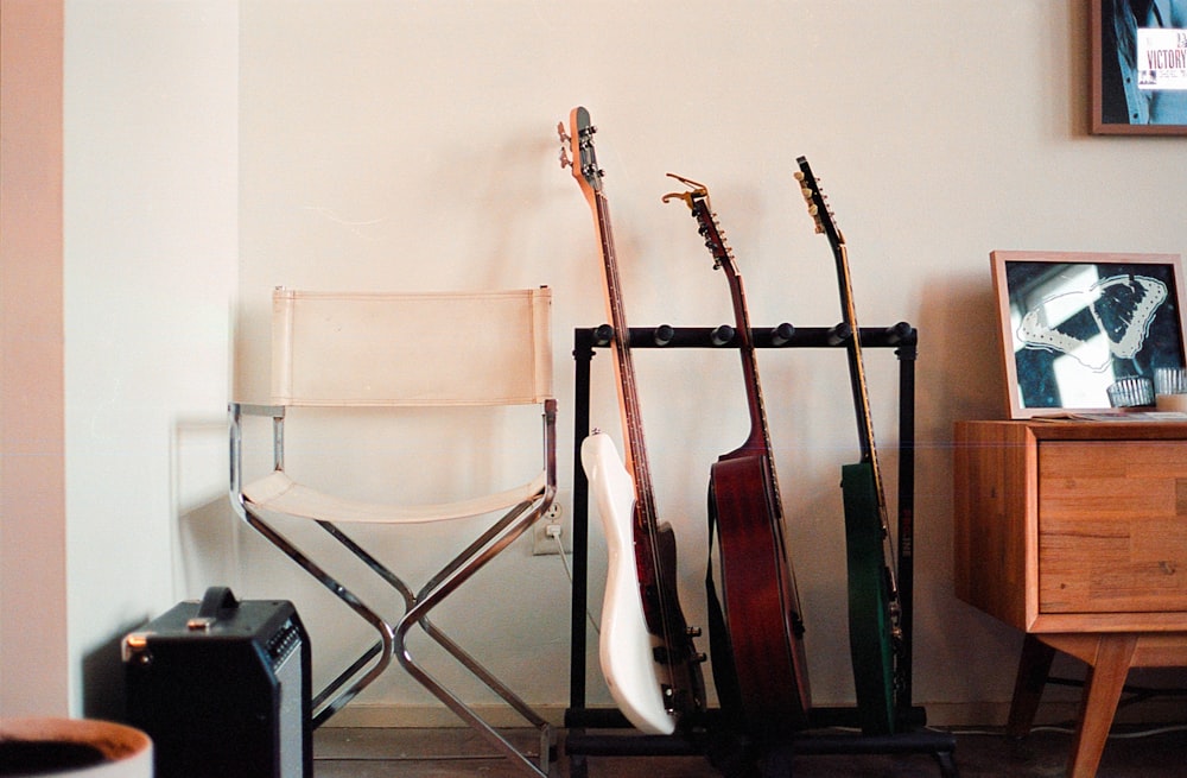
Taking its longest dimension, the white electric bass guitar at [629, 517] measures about 1.12 m.
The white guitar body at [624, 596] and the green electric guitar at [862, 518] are 0.49 m apart.
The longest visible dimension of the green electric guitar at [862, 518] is 1.07 m.
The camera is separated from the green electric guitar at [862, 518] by 2.31 m.
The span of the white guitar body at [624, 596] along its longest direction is 0.52 m.
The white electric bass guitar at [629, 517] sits 2.21 m from the camera.
